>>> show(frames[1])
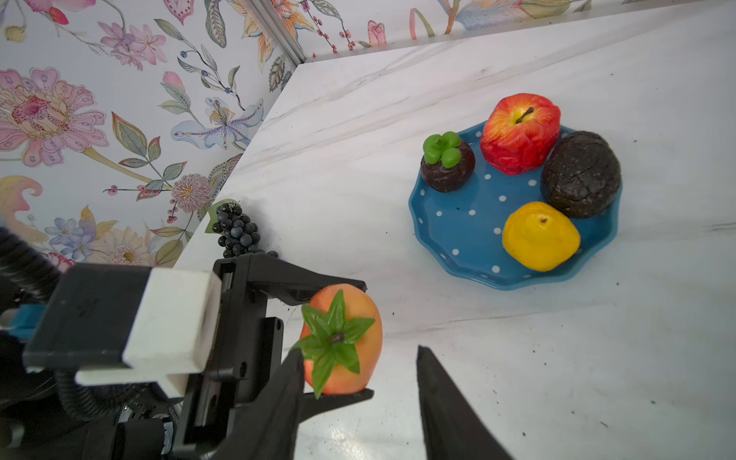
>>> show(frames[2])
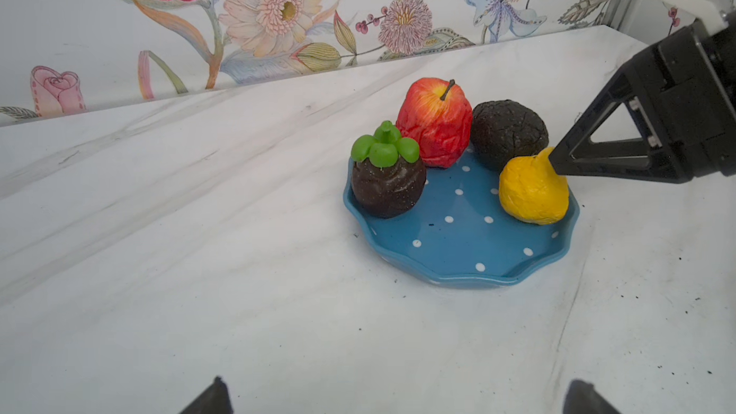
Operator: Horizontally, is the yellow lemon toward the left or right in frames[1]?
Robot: Right.
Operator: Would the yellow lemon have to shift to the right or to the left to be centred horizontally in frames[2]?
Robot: Left.
